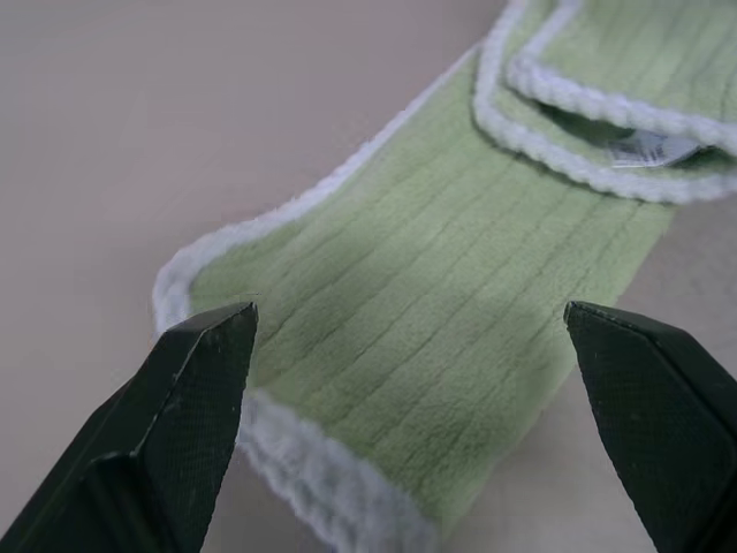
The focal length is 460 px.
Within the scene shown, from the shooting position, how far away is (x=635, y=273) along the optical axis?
16.1cm

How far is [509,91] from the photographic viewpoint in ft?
0.617

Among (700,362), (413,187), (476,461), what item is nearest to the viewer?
(700,362)

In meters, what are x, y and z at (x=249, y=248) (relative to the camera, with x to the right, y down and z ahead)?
(-0.042, -0.011, 0.161)

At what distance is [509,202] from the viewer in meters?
0.170

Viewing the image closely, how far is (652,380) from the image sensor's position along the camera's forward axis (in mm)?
71

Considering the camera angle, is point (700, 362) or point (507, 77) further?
point (507, 77)

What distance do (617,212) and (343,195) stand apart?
0.102m

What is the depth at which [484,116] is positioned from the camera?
0.607ft

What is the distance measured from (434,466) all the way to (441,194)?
9.8cm

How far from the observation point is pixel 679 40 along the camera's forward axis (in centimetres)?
19.2

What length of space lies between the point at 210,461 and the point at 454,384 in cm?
7.5

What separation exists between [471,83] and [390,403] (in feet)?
0.487

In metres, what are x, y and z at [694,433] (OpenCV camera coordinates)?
(0.045, 0.021, 0.061)

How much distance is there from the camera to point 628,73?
18.6 cm

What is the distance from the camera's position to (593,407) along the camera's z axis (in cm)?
9.1

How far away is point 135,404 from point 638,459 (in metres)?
0.078

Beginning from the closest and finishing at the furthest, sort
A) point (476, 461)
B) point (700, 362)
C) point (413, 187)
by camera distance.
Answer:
point (700, 362)
point (476, 461)
point (413, 187)

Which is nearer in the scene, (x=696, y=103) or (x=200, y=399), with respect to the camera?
(x=200, y=399)

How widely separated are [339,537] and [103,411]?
6.9 centimetres

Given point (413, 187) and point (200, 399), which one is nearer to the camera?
point (200, 399)

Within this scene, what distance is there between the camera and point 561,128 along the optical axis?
18.0 cm

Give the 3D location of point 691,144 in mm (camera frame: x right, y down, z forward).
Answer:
(122, -51, 169)
